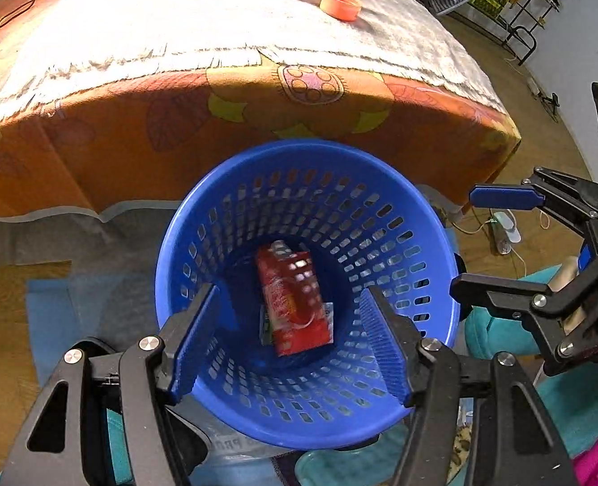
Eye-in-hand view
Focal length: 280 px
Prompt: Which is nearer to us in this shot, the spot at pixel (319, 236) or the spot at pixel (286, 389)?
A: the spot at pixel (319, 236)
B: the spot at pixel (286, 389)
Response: B

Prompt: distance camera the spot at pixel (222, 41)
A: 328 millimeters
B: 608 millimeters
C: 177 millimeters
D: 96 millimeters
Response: C

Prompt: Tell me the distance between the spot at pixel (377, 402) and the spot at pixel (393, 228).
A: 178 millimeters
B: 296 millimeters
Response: A

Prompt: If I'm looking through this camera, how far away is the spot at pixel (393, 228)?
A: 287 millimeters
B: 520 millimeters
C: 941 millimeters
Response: A

